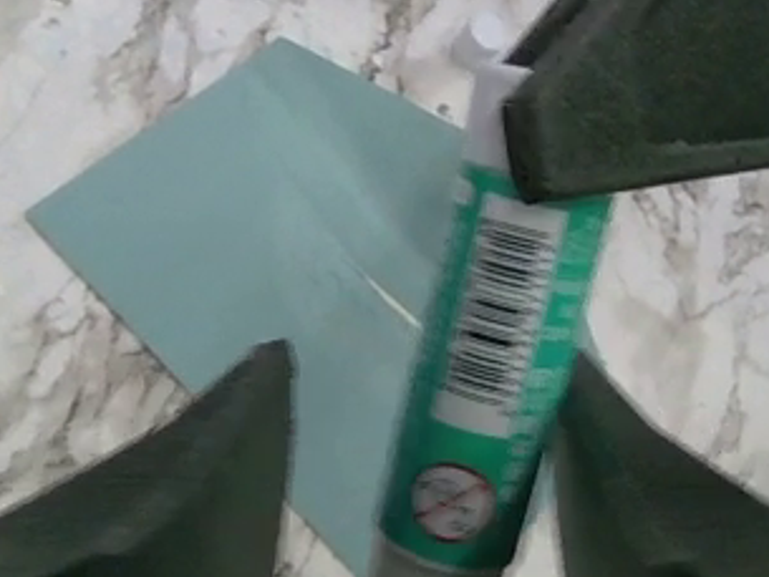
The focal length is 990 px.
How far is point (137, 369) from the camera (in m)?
0.359
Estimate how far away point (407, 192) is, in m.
0.426
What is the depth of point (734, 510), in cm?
8.5
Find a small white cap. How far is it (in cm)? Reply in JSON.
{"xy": [487, 36], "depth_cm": 45.4}
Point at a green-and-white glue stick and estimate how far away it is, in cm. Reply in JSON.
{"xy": [503, 318], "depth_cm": 11.5}
